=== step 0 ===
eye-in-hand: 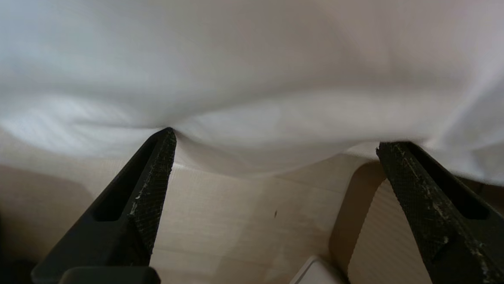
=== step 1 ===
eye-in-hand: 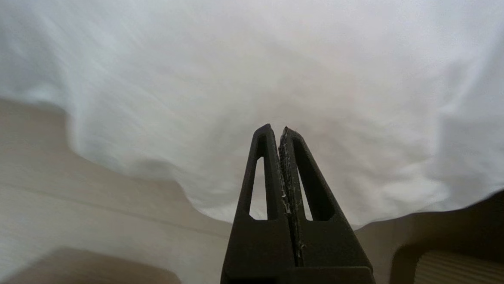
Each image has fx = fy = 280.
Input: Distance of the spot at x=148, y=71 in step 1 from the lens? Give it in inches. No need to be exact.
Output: Approximately 7 in.
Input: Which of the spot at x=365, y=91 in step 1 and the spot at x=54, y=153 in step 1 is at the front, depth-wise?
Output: The spot at x=365, y=91 in step 1, by the look of it.
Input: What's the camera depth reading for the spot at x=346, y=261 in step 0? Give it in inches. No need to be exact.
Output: The depth is 22 in.
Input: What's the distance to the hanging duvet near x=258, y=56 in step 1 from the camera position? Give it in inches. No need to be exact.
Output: I'd estimate 6 in.
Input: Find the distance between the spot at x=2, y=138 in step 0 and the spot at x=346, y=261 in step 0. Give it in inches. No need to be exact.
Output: I get 27 in.
